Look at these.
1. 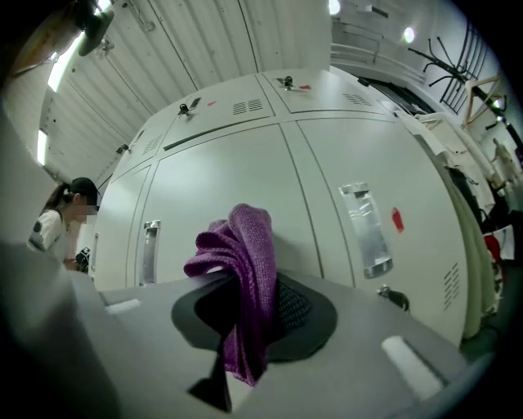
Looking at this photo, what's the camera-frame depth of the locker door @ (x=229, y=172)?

171 mm

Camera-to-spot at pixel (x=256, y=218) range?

97 mm

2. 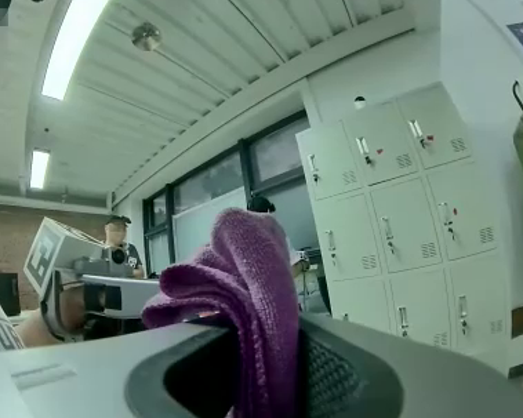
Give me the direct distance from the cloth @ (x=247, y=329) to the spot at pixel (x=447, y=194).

1165 mm

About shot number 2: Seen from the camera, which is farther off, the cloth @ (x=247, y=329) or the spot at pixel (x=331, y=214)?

the spot at pixel (x=331, y=214)

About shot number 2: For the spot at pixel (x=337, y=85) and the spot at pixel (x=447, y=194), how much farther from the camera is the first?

777 mm

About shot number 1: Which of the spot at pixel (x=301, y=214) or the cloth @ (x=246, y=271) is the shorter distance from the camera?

the cloth @ (x=246, y=271)

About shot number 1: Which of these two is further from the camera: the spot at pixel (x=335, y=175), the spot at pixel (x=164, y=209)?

the spot at pixel (x=164, y=209)

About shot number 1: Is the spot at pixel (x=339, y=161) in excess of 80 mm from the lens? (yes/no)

yes

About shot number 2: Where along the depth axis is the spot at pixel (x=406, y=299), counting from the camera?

861 mm

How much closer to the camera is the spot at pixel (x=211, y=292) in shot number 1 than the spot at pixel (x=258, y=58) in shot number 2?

1640 mm

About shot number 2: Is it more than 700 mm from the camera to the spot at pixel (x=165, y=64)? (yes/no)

yes

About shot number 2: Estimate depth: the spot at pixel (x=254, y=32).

1423 mm

